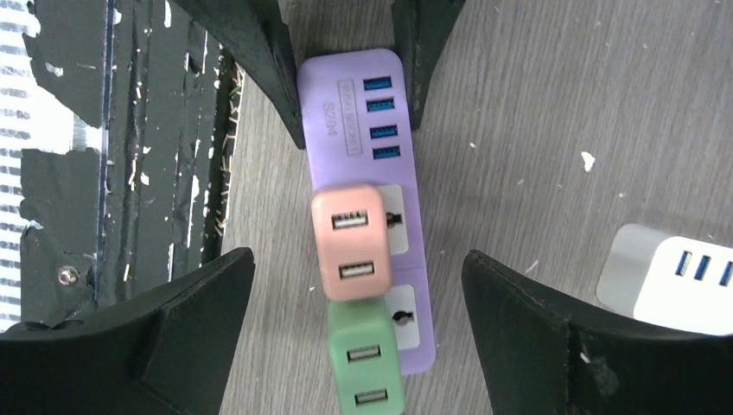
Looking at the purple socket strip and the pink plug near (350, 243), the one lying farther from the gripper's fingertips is the purple socket strip.
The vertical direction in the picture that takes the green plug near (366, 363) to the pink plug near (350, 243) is up.
